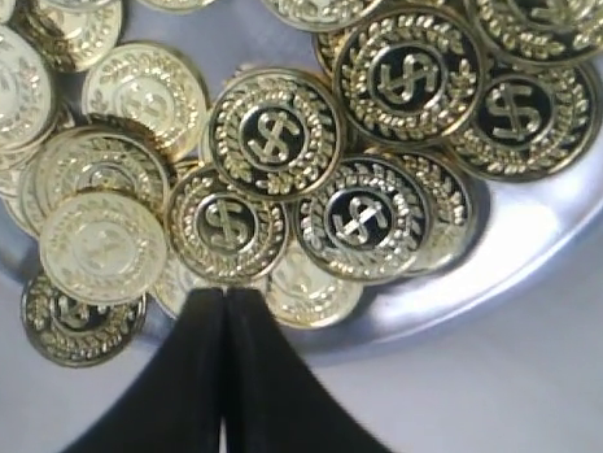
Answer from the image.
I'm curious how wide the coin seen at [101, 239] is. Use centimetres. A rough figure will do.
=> Something like 3cm.
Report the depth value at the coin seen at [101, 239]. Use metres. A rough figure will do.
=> Approximately 0.17m.
